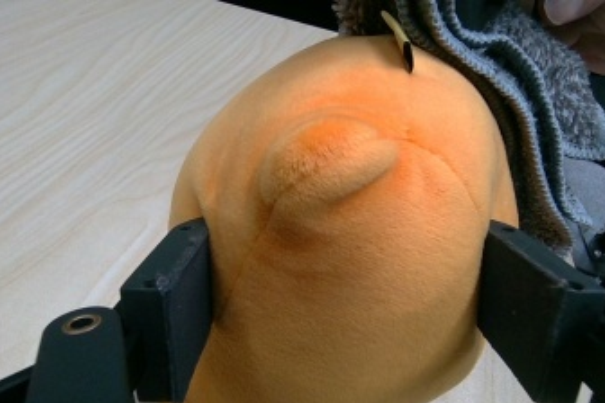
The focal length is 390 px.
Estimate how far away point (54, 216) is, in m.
0.190
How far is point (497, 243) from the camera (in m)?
0.083
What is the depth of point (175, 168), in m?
0.229
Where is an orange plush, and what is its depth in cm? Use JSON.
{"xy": [344, 180], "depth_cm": 6.9}
